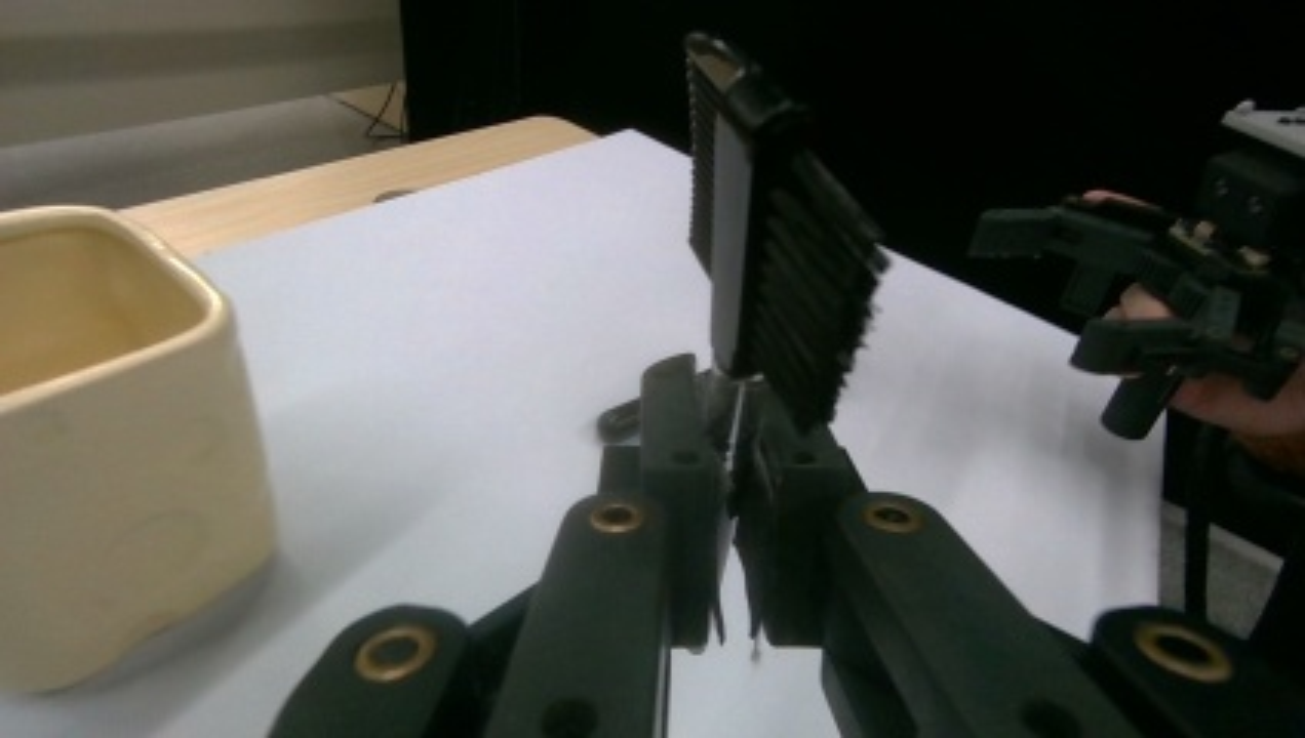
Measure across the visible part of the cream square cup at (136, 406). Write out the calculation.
Real size ~ 12.6 cm
Edges: (136, 226), (136, 644)
Apparent size = 644 - 226 = 418 px
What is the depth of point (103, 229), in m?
0.197
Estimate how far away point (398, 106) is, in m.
1.891
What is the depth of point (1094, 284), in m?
0.344
